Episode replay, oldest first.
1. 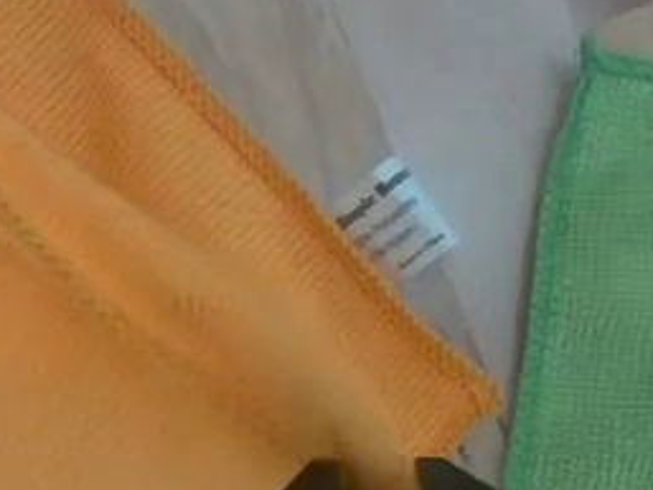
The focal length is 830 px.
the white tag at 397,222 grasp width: 21 millimetres
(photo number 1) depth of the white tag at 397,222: 166 millimetres
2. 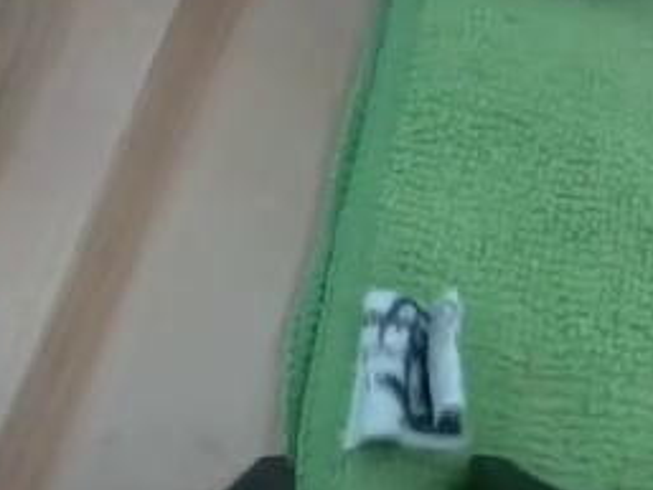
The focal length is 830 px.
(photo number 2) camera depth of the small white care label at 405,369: 116 millimetres
